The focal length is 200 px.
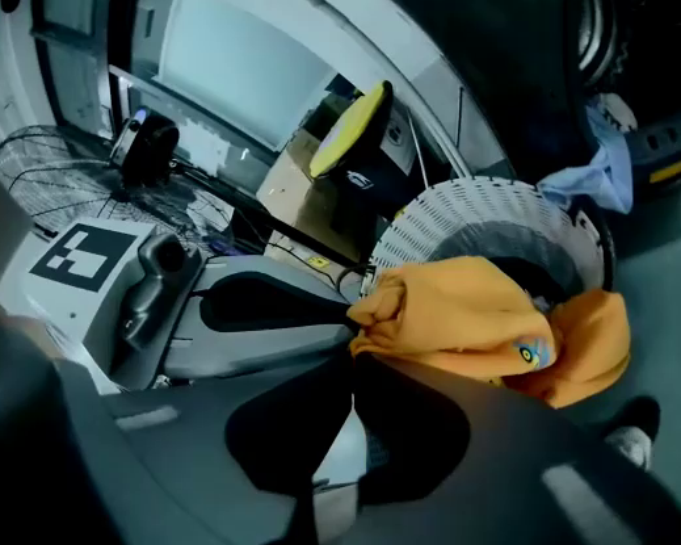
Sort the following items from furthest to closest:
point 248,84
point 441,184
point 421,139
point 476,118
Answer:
point 248,84 → point 421,139 → point 476,118 → point 441,184

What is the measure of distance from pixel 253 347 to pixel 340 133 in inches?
28.72

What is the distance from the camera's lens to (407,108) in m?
0.601

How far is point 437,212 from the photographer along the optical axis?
15.10 inches

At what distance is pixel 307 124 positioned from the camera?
4.172 feet

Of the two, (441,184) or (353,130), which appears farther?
(353,130)

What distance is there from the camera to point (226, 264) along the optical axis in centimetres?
13.2

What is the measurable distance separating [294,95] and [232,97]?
1.558 feet

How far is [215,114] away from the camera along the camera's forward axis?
1.108 m

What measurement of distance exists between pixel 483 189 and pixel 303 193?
857 mm

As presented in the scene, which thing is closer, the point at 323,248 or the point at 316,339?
the point at 316,339

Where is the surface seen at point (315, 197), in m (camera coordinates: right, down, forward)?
(-0.128, -0.371, 0.943)

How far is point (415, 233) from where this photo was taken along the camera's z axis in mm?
416

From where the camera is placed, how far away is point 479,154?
0.595 meters

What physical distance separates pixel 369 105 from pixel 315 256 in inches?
25.96

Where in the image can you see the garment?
(466,322)

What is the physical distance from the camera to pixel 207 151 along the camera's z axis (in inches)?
56.19

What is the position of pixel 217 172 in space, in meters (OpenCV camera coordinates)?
(-1.242, -0.959, 1.665)
